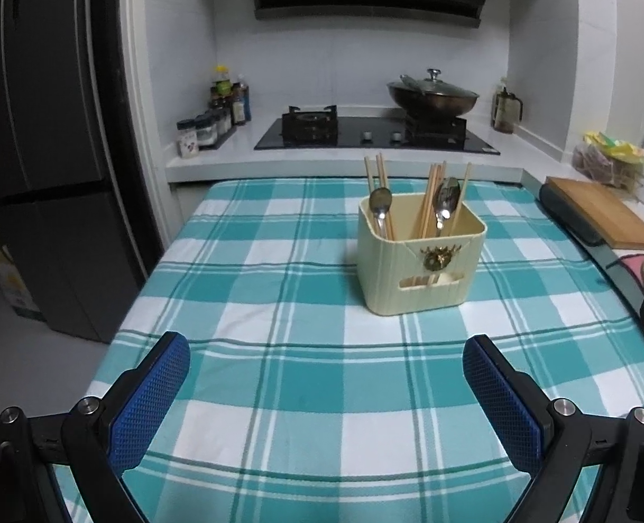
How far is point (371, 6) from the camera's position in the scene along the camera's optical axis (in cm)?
93.0

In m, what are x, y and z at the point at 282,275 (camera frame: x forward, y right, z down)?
(0.532, -0.064, 0.023)

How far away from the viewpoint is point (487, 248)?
0.577 m

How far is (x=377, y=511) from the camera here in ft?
0.783

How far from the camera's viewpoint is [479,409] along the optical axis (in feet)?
1.048

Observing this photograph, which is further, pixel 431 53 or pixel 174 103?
pixel 431 53

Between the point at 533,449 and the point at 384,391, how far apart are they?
0.313m

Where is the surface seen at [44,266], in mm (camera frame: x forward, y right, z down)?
(1020, -1182, 43)

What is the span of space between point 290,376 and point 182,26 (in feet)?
3.546

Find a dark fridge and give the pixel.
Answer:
(42,158)

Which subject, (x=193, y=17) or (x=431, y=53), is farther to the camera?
(x=431, y=53)

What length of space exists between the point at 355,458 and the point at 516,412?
0.271 meters

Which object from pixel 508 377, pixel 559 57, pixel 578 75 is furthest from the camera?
pixel 559 57

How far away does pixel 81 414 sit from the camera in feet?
0.202

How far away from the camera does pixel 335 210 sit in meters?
0.705

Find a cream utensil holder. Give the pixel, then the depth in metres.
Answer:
(421, 259), 0.398 metres

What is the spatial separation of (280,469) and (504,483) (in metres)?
0.232

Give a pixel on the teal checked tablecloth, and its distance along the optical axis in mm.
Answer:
(306,380), 372 mm

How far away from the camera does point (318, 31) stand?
107.5 cm

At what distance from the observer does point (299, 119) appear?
986mm
